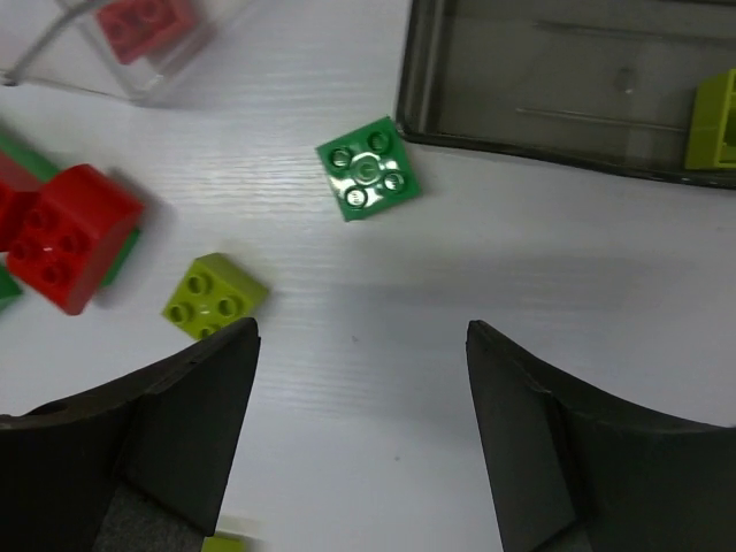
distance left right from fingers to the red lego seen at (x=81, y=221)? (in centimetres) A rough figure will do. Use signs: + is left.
+11
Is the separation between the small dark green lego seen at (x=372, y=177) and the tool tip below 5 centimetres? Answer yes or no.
No
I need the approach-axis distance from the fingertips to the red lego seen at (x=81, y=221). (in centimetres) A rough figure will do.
5
